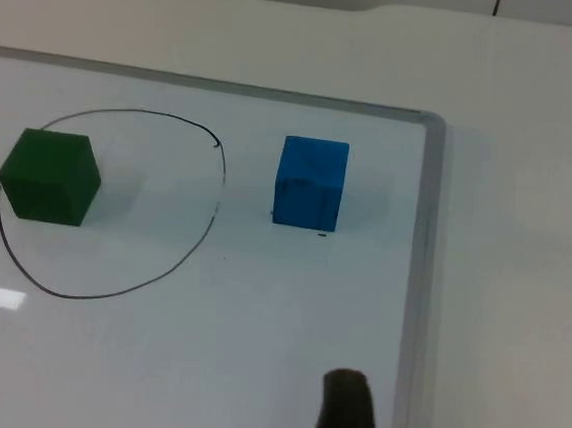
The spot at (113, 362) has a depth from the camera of 400 mm.
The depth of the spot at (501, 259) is 473 mm.
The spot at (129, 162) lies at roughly 525 mm from the camera.
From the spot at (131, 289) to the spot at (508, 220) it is 295 mm.
